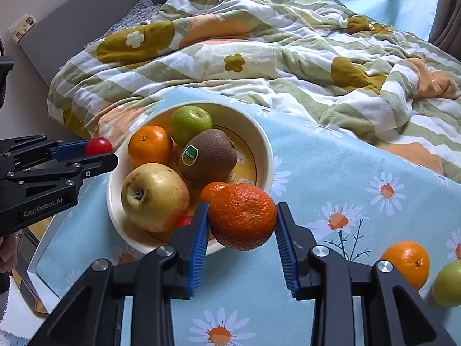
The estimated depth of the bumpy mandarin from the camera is 0.103 m.
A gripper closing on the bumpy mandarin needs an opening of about 0.034 m.
